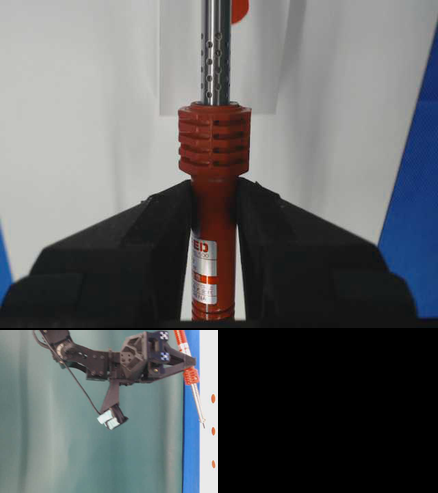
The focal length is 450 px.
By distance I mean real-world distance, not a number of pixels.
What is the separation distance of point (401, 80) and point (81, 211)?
0.638ft

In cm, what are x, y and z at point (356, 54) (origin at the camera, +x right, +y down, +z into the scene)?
(7.5, -6.2, 23.7)

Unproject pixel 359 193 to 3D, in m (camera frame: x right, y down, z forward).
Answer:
(0.089, 0.014, 0.279)

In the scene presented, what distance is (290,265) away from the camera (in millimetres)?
80

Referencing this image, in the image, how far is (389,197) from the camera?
11.18 inches

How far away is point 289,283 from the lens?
7.6 centimetres

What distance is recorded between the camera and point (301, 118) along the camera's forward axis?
9.78 inches

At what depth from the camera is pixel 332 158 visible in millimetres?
264

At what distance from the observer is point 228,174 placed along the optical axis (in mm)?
151

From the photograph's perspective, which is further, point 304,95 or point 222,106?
point 304,95

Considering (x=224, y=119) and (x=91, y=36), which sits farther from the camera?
(x=91, y=36)

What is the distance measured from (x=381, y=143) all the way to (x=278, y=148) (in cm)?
6.4

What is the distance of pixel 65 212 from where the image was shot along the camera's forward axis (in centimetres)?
25.1

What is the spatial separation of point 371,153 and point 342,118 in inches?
1.26

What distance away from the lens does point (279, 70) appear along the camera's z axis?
22.7 centimetres

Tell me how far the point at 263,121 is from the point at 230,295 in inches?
4.40

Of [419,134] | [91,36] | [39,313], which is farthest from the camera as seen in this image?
[419,134]

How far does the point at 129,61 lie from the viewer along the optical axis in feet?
0.714

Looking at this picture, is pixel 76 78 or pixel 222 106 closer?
pixel 222 106

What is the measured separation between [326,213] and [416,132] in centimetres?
7.3

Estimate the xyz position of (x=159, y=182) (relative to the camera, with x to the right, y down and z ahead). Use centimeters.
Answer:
(-3.2, 0.7, 25.3)

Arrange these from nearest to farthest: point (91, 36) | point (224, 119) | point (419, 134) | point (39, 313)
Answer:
1. point (39, 313)
2. point (224, 119)
3. point (91, 36)
4. point (419, 134)

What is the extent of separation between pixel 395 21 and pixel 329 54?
3.8 centimetres
